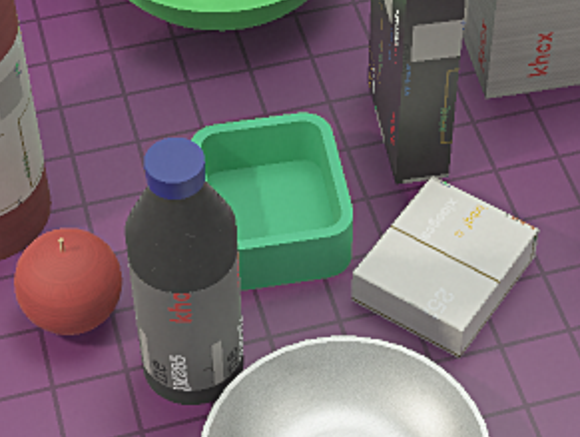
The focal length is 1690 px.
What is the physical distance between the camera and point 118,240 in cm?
103.6

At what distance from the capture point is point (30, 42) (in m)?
1.144

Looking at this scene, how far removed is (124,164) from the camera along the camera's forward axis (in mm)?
1075

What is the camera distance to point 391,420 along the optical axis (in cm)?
94.7

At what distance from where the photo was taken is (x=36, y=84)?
1.119 metres

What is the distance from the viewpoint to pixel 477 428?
3.011ft

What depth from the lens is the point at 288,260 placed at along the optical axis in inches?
39.23

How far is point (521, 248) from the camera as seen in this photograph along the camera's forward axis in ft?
3.259
